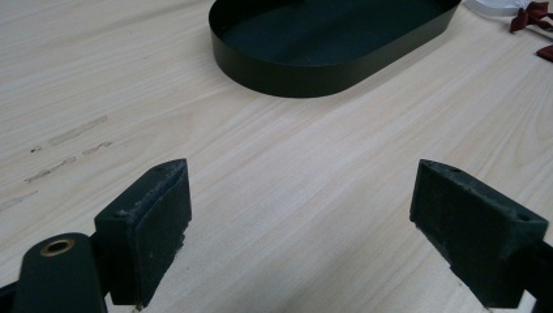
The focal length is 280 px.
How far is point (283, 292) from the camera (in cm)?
14.1
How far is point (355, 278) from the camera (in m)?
0.146
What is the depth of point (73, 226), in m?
0.159
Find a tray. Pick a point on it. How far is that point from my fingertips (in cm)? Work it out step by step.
Where the fingertips would meet: pixel (300, 175), depth ≈ 11.4 cm
Tray: pixel (298, 48), depth ≈ 27.0 cm
Forward = object depth − fingertip depth = 27.0 − 11.4 = 15.6 cm
Right of the fingertips ≈ 1.1 cm
Down from the fingertips ≈ -11.1 cm
Distance = √(forward² + right² + down²) = √(15.6² + 1.1² + (-11.1)²) = 19.2 cm
